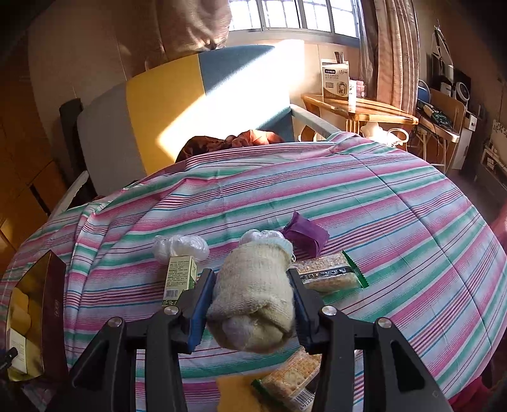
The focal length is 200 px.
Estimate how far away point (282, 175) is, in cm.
38.2
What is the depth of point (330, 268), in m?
0.20
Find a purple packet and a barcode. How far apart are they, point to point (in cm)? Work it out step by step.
Purple packet: pixel (305, 235), depth: about 23.5 cm
Barcode: pixel (170, 293), depth: about 19.6 cm
Offset across the image: about 17.2 cm
Depth offset = 23.5 - 19.6 = 3.9 cm
Distance = sqrt(offset across the image^2 + depth offset^2) = sqrt(17.2^2 + 3.9^2) = 17.6 cm
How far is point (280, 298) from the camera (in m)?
0.08
